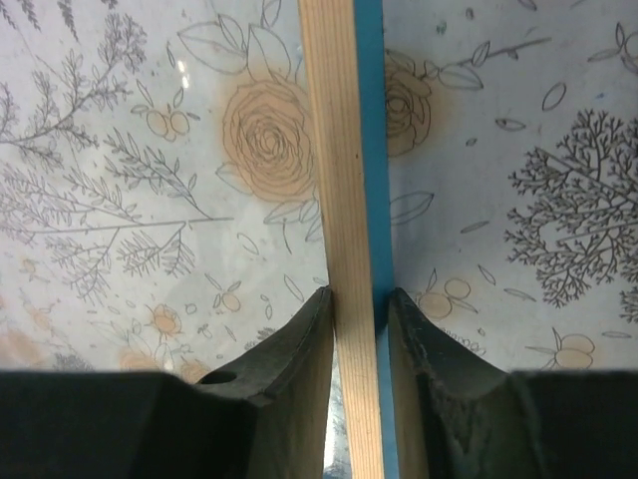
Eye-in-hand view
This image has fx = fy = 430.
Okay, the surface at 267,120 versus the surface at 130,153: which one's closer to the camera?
Pretty sure it's the surface at 267,120.
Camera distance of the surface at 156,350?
That's 9.1 in.
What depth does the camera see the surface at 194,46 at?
About 5.6 in from the camera.
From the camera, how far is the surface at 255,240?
Roughly 6.6 in.
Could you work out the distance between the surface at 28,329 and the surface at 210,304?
My estimate is 6.3 in.
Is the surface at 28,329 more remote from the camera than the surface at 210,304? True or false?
True.
